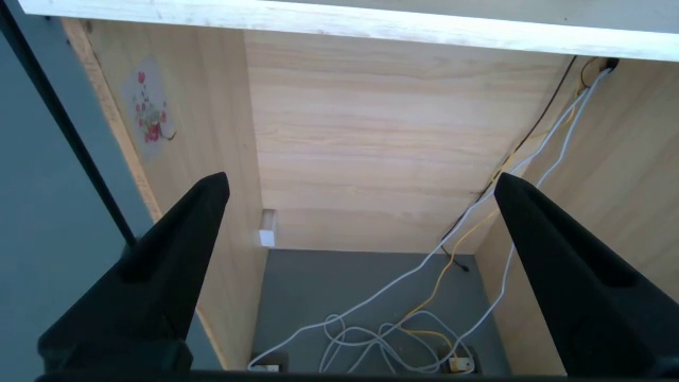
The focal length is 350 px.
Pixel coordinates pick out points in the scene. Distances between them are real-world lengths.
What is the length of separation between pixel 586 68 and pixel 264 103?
28.43 inches

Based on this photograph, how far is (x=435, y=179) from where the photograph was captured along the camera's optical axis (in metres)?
1.052

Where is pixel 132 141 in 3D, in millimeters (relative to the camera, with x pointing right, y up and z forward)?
(-190, 52, 333)

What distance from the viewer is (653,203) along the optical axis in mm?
679

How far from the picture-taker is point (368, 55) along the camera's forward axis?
2.568 ft

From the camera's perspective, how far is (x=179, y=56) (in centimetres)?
43.2

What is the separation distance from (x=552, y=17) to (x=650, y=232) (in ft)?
2.131

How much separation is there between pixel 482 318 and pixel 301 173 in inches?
28.92

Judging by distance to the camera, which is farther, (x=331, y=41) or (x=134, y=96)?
(x=331, y=41)

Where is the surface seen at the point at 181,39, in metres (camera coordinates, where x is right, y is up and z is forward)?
(-0.190, 0.192, 0.438)

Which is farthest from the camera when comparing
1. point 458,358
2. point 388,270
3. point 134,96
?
point 388,270

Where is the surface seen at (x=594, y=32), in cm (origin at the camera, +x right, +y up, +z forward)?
(16.4, 10.7, 23.4)

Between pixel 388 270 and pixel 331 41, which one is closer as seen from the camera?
pixel 331 41

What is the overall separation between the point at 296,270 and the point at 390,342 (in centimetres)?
37.7

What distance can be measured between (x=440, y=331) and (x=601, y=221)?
0.561 m

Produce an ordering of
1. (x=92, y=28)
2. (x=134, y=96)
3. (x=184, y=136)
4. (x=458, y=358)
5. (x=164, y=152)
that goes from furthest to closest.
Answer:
1. (x=458, y=358)
2. (x=184, y=136)
3. (x=164, y=152)
4. (x=134, y=96)
5. (x=92, y=28)

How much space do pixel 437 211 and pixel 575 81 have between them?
0.503 metres

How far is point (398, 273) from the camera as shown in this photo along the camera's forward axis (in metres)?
1.241

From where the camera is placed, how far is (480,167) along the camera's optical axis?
102.1 centimetres

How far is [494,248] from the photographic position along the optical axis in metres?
1.178

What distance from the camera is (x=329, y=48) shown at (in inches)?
30.20

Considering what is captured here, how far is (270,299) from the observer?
3.766 ft

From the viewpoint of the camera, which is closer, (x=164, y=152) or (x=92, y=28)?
(x=92, y=28)
